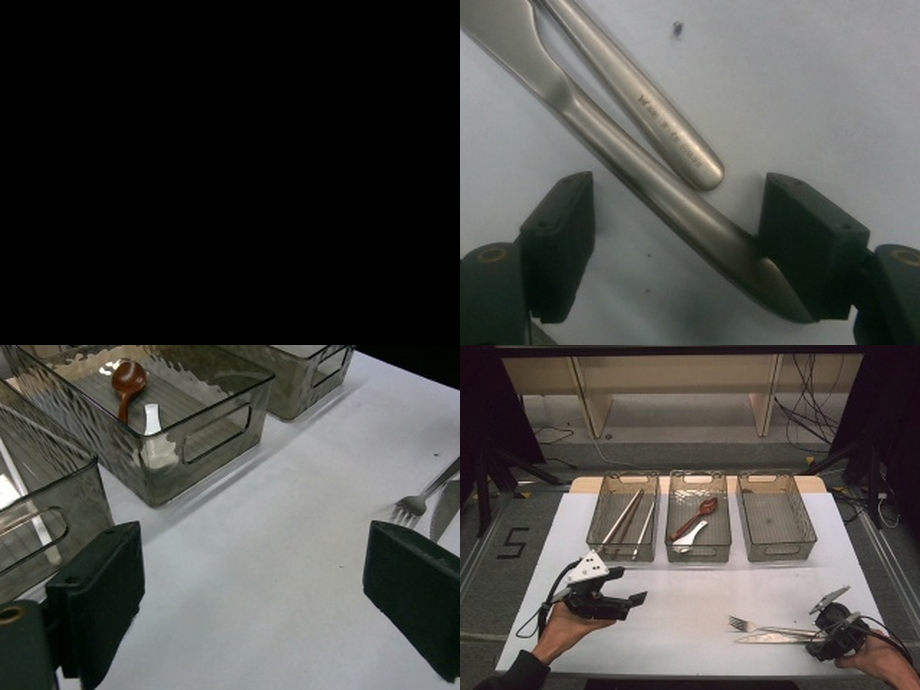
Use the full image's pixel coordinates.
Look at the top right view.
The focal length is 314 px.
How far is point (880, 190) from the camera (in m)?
0.11
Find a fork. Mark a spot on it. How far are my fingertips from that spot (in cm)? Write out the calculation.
Where the fingertips would meet: pixel (673, 191), depth ~ 11.2 cm
Fork: pixel (646, 100), depth ~ 10.5 cm
Forward = object depth - fingertip depth = 10.5 - 11.2 = -0.7 cm
Right of the fingertips ~ -1.0 cm
Down from the fingertips ~ -3.1 cm
Straight-line distance = sqrt(forward**2 + right**2 + down**2) = sqrt((-0.7)**2 + (-1.0)**2 + (-3.1)**2) = 3.3 cm
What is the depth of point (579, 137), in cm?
10.7
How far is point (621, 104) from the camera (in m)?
0.11
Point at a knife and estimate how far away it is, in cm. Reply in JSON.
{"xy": [654, 187], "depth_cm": 10.8}
